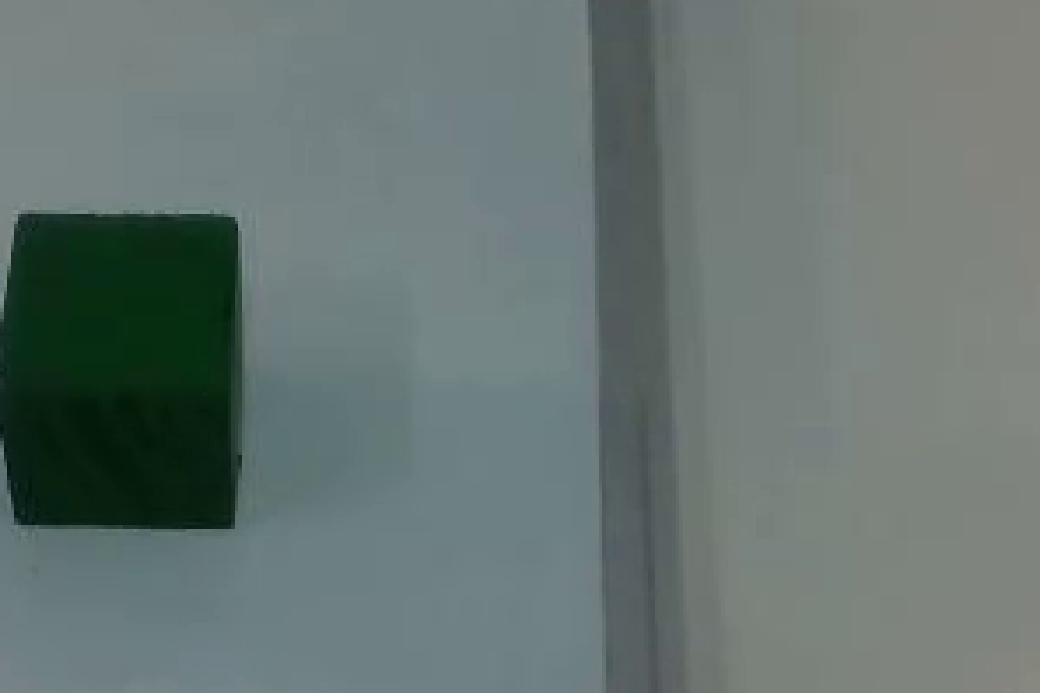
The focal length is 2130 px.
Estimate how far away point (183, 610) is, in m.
0.459
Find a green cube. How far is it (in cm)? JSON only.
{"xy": [124, 302], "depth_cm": 44.6}
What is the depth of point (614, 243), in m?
0.526
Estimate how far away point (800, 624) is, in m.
0.454
